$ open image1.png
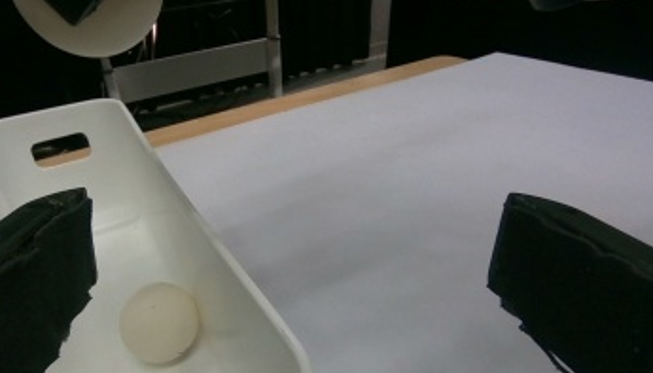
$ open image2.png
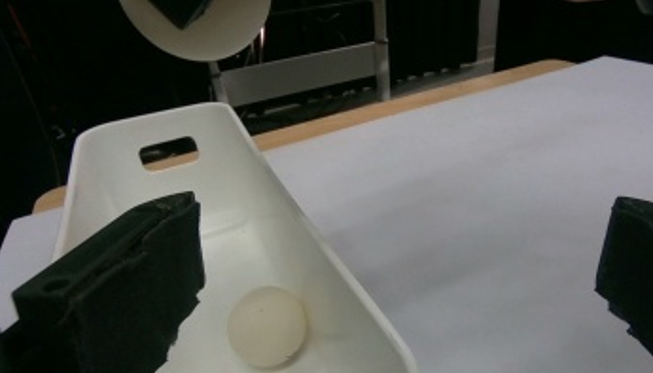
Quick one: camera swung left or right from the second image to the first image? Right
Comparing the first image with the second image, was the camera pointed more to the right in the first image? Yes
